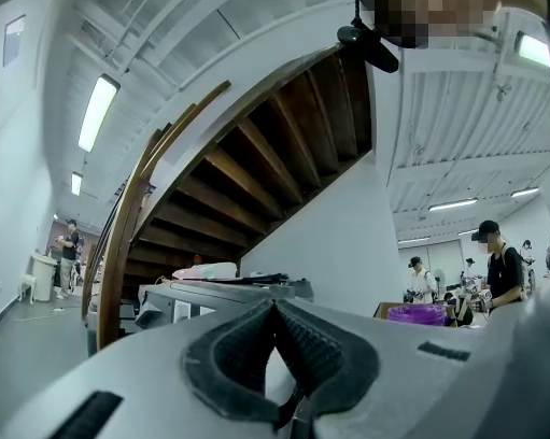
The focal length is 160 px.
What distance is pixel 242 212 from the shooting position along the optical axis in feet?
5.05

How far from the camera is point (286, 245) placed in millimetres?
1834

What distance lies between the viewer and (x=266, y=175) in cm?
134.6

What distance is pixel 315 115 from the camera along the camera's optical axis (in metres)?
1.09

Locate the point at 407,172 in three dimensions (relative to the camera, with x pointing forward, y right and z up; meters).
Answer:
(2.083, 2.066, 0.728)

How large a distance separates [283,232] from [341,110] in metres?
1.38

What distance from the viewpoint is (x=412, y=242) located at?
4.55 m

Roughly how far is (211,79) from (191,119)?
1.115 ft

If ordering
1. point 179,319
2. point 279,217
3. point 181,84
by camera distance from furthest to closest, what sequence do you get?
point 279,217 > point 181,84 > point 179,319

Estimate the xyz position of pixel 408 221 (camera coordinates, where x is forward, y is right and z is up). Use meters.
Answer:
(3.624, 3.540, -0.044)

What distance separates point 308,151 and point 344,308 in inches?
59.41

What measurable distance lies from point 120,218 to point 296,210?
1.69 meters

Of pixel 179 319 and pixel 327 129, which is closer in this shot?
pixel 179 319

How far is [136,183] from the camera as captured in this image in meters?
1.07

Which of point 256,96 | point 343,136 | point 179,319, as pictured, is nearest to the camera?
point 179,319

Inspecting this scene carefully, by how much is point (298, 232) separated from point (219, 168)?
113.6 cm

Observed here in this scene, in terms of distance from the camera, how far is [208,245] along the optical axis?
1.67 metres

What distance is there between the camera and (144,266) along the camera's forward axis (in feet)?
4.39

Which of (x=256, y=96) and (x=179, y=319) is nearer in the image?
(x=179, y=319)

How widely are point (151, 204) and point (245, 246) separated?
117.7cm

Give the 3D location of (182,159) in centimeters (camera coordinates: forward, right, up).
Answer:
(93.7, -60.3, 39.2)

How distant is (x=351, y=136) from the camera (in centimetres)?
141.5

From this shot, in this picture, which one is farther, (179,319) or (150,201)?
(150,201)
